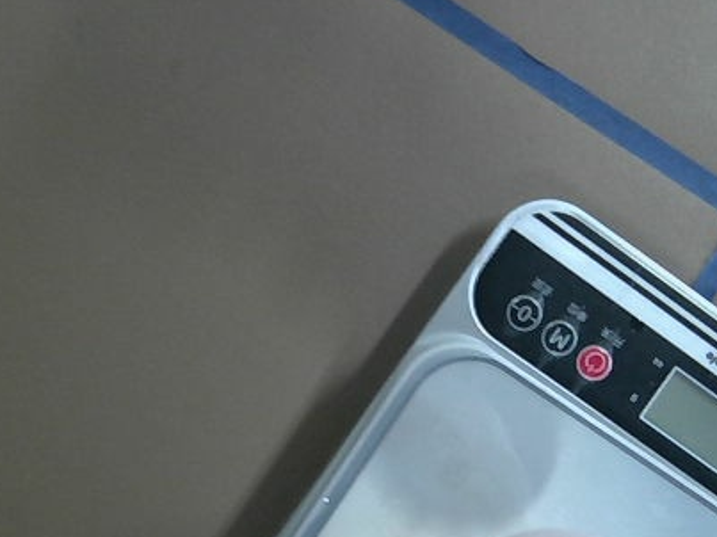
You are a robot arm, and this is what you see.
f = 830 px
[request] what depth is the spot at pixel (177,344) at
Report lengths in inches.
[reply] 11.2 inches
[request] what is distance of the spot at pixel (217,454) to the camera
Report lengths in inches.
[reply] 11.3 inches
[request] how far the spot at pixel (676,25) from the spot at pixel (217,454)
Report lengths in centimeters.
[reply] 22.0 centimeters
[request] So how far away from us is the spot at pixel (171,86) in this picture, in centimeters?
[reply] 28.6 centimeters
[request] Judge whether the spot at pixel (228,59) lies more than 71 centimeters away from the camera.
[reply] no
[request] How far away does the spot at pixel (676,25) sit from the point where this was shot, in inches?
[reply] 11.5 inches
